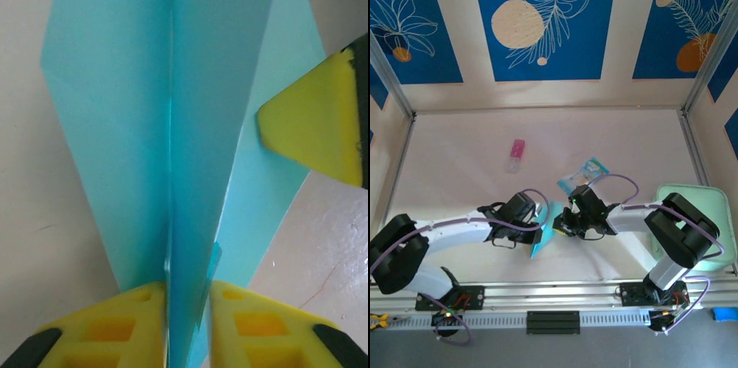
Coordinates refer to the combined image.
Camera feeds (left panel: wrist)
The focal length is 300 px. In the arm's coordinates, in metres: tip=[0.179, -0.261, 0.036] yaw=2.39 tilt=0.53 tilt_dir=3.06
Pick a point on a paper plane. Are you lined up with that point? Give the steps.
Paper plane: at (189, 115)
Where the gripper would land: (187, 295)
Error right in the picture ≈ 0.003 m
Error up in the picture ≈ 0.055 m
Picture right, in the arm's axes = (cos(yaw), sin(yaw)) = (cos(2.39), sin(2.39)) = (-0.731, 0.683)
Picture up, in the arm's axes = (-sin(yaw), cos(yaw)) = (-0.683, -0.731)
Move = error right × picture right + error up × picture up = 0.003 × (-0.731, 0.683) + 0.055 × (-0.683, -0.731) = (-0.040, -0.038) m
Goal = tip + move = (0.179, -0.261) + (-0.040, -0.038) = (0.139, -0.299) m
Distance to move = √((-0.040)² + (-0.038)²) = 0.055 m
Lined up (within 0.02 m)? 0.055 ≥ 0.02, so no
